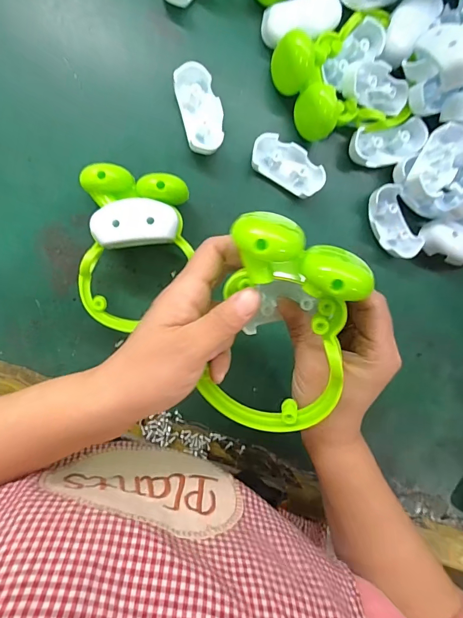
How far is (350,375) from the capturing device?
0.245 m

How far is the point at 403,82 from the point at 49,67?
304mm

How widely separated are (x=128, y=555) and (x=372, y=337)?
0.182 metres

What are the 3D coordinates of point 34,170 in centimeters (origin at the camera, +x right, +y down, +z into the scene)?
(-16.9, -11.9, 32.4)

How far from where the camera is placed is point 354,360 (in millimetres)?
243

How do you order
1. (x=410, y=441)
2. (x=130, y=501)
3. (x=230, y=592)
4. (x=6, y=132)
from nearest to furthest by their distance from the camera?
(x=230, y=592), (x=130, y=501), (x=6, y=132), (x=410, y=441)

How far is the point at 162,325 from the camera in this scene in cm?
20.9

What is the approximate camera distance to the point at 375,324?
0.237 meters

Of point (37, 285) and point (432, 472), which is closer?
point (37, 285)

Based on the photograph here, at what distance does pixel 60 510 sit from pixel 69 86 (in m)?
0.322

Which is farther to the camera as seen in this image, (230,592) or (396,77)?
(396,77)

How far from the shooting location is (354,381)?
245mm

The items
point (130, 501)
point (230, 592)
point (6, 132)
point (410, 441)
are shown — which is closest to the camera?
point (230, 592)

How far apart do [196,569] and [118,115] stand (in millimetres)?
339

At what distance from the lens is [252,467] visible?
0.367 metres

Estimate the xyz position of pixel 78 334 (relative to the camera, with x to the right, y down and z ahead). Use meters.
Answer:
(-0.139, 0.023, 0.340)

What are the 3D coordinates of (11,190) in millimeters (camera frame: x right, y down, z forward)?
(-188, -102, 323)

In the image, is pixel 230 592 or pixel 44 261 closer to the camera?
pixel 230 592

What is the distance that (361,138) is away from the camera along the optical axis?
350 mm

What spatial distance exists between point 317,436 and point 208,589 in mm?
117

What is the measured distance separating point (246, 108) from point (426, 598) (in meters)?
0.411

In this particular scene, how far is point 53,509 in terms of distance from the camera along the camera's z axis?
0.652 ft

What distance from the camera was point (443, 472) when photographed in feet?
1.321
